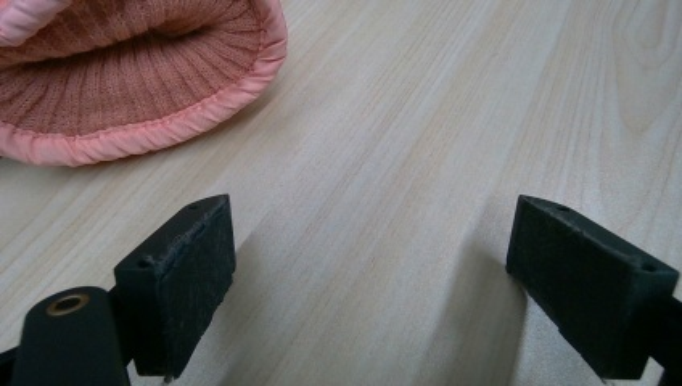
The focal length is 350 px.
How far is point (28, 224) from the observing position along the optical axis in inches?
4.29

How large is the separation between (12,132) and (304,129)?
0.285 ft

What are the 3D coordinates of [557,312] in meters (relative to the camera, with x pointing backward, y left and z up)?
(-0.076, -0.047, -0.026)

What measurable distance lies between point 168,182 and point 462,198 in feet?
0.320

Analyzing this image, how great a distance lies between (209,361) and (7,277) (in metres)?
0.066

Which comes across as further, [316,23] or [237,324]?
[316,23]

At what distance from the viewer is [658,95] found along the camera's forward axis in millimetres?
136

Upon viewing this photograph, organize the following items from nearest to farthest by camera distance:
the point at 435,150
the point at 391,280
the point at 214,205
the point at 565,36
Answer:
the point at 214,205 → the point at 391,280 → the point at 435,150 → the point at 565,36

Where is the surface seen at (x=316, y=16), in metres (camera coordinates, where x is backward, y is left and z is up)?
(-0.157, 0.011, 0.080)

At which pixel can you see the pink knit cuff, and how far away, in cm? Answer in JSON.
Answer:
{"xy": [137, 89], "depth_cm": 10.8}

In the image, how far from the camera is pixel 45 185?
0.378ft

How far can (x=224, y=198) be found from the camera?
0.086 metres

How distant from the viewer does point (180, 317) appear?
2.53 inches

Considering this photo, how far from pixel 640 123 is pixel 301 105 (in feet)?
0.418

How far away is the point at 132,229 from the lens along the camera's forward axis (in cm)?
10.8

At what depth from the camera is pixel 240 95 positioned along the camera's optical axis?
4.57 inches

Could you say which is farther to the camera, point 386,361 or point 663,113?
point 663,113

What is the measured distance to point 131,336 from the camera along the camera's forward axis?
6.0cm
